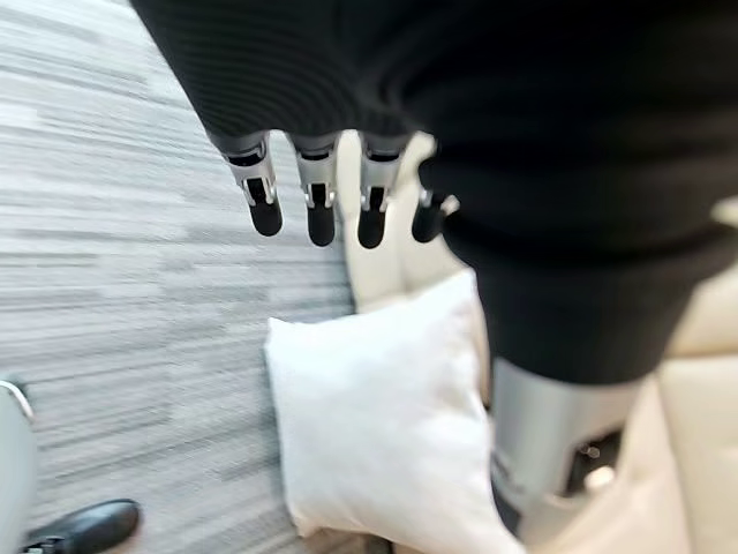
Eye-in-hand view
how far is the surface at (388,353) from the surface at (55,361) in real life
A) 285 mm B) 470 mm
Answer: B
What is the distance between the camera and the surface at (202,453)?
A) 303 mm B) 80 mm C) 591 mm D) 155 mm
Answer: C
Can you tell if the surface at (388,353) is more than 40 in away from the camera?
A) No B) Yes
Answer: A
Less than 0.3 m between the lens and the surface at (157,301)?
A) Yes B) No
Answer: B
